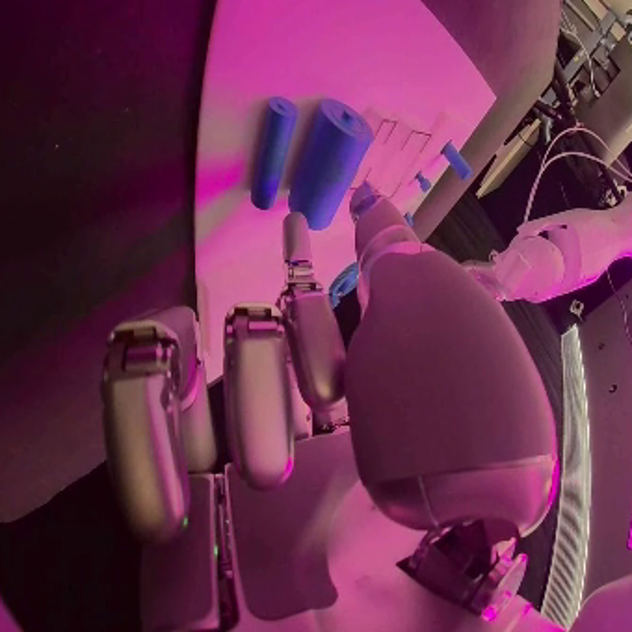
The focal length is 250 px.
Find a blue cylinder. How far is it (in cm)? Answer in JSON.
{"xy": [339, 138], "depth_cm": 11.5}
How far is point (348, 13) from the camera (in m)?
0.091
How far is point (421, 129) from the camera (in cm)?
18.6
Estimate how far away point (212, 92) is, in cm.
7.9
